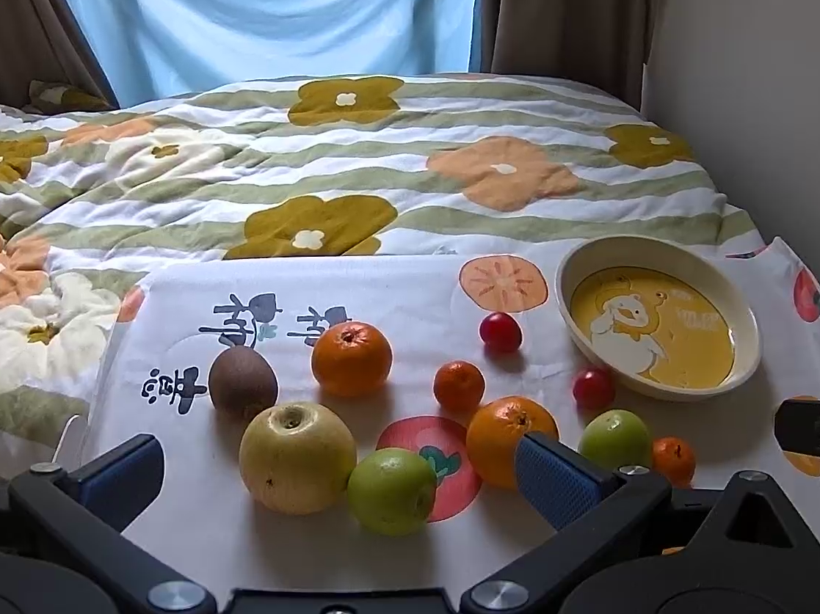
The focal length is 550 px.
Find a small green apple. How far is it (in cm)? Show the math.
Position in the image: (392, 491)
Edges: (381, 535), (401, 448)
Apparent span = sqrt((401 - 381)^2 + (535 - 448)^2) = 89 px
Actual span ≈ 5.3 cm
Depth = focal length * actual span / apparent span = 550 * 5.3 / 89 = 32.8 cm
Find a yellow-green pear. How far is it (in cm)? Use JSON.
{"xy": [297, 458], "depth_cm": 30.7}
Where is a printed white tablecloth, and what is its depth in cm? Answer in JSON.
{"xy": [319, 561], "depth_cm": 31.3}
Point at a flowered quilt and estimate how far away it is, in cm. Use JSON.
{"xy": [319, 158], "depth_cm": 106.6}
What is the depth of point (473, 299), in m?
0.475
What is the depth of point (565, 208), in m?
0.900
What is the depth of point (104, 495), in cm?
11.0
